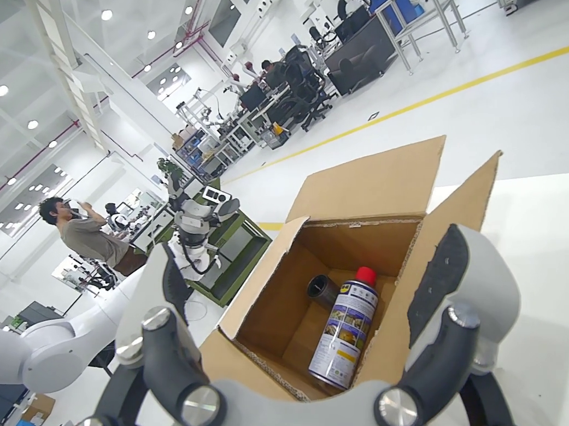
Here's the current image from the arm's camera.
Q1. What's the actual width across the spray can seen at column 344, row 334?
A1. 6.5 cm

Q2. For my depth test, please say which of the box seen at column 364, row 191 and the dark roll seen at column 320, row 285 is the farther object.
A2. the dark roll

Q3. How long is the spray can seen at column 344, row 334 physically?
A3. 19.3 cm

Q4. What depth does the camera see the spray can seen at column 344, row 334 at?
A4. 39.1 cm

